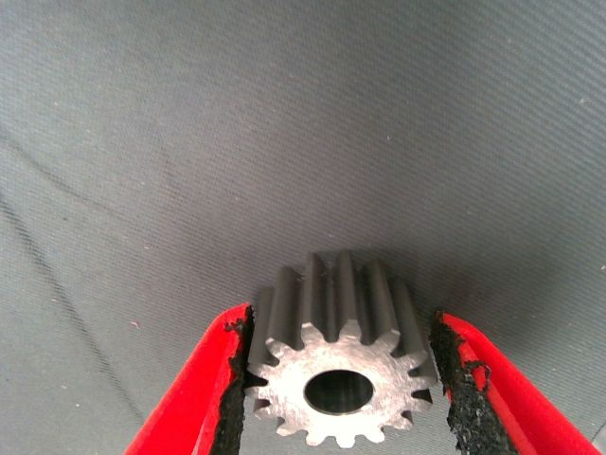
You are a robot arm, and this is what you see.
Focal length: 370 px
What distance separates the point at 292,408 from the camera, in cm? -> about 8.1 cm
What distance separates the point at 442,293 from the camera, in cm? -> about 9.8 cm
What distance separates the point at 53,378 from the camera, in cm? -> about 12.1 cm
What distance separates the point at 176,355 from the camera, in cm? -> about 11.4 cm
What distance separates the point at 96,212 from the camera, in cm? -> about 8.9 cm
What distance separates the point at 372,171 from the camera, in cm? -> about 8.2 cm
